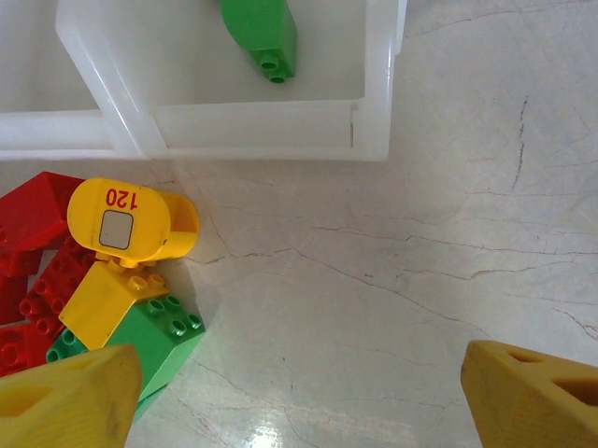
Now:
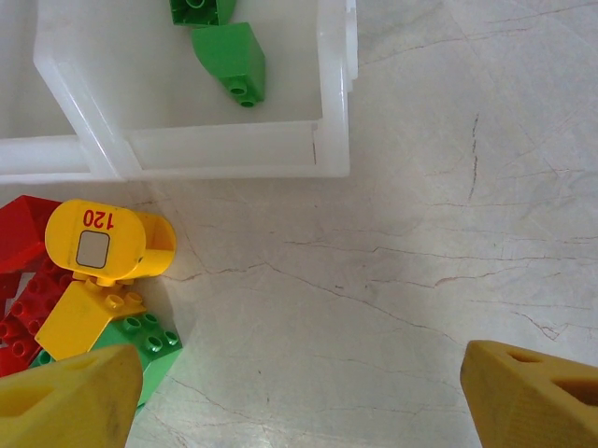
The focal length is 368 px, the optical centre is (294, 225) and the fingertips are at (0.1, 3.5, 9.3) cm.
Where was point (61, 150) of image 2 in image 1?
[83, 126]
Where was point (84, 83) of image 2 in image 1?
[109, 55]
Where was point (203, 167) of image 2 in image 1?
[231, 147]
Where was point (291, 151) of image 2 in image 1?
[326, 133]
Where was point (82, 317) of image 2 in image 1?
[106, 298]
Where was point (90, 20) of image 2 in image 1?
out of view
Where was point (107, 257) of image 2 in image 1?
[131, 238]
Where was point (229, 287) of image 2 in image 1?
[254, 271]
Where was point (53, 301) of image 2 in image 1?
[76, 281]
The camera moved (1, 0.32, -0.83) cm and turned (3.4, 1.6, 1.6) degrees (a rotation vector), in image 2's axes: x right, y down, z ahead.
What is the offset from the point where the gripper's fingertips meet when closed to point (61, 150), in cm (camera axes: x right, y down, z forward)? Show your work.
Match in image 1: (83, 126)
Lens distortion: small
Without the rotation = (83, 126) rotated by (-3.4, -1.6, -1.6) degrees = (70, 154)
Parallax in x = 70 − 61 = 9 px, too small to triangulate
Depth ≈ 19.1 cm
Right of the camera ≈ -12.3 cm
Down from the camera ≈ -3.9 cm
From the fingertips = (right, down, depth) − fingertips = (-12.3, -3.9, 19.1) − (0.1, 3.5, 9.3) = (-12.4, -7.4, 9.8) cm
Between the fingers? no
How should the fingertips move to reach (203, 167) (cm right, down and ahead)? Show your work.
Match in image 1: (231, 147)
Lens distortion: small
Without the rotation = (231, 147) rotated by (-3.4, -1.6, -1.6) degrees = (219, 171)
Parallax in x = 219 − 203 = 16 px
Pixels from centre = 219 − 294 = -75 px
Depth = (focal length × move right − pixels from centre × move ahead) ÷ parallax = (368 × 1 − (-75) × (-0.83)) ÷ 16 = (368 − 62.25) ÷ 16 = 305.75 ÷ 16 = 19.1 cm
Right of the camera = (x − centre x) × depth ÷ focal length = (203 − 294) × 19.1 ÷ 368 = -4.7 cm
Down from the camera = (y − centre y) × depth ÷ focal length = (167 − 225) × 19.1 ÷ 368 = -3.0 cm
From the fingertips = (right, down, depth) − fingertips = (-4.7, -3.0, 19.1) − (0.1, 3.5, 9.3) = (-4.8, -6.5, 9.8) cm
Between the fingers? no
